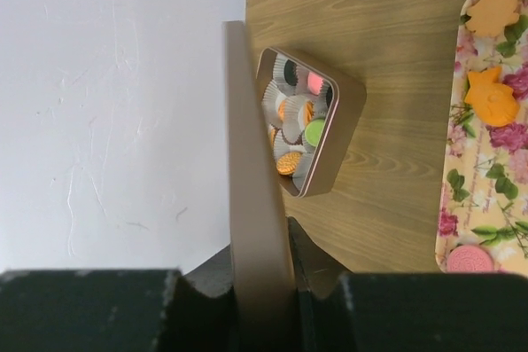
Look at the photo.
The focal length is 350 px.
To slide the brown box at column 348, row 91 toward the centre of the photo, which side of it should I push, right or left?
Right
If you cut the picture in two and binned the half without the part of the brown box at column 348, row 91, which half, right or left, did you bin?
Left
